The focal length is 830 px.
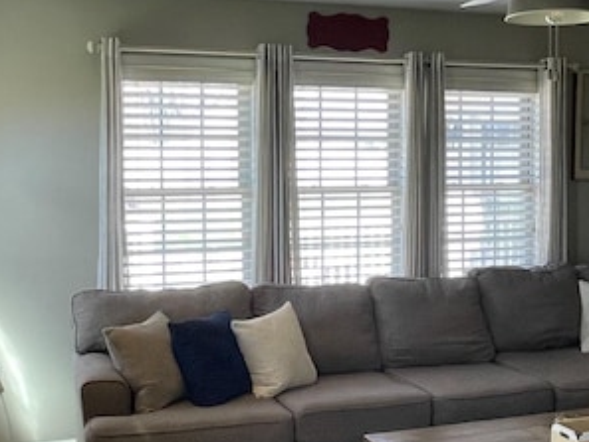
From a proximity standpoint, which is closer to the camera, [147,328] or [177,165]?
[147,328]

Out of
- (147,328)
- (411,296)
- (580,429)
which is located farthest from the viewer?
(411,296)

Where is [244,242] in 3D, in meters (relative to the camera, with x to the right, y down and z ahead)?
(-0.27, 0.12, 4.58)

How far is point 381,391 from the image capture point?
3724mm

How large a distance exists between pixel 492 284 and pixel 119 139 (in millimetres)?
2150

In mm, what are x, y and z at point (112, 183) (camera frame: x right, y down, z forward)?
(-920, -193, 4249)

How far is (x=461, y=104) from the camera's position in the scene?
4943 millimetres

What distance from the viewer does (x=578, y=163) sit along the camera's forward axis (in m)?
5.17

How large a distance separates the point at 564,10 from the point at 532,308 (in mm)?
2193

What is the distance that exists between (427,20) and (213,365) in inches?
97.0

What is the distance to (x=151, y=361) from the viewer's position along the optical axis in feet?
11.7

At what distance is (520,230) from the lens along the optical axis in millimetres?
5139

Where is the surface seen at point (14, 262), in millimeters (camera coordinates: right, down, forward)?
(-1406, 208, 4268)

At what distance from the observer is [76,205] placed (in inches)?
171

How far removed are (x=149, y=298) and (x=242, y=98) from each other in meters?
1.23

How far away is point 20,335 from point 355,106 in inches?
85.8

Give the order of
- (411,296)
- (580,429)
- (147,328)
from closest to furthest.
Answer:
(580,429)
(147,328)
(411,296)

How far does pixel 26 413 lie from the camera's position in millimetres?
4323

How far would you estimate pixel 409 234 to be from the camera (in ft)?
15.7

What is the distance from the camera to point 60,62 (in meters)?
4.26

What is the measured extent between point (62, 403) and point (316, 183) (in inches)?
69.9

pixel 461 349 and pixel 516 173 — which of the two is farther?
pixel 516 173

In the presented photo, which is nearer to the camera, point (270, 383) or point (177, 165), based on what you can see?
point (270, 383)
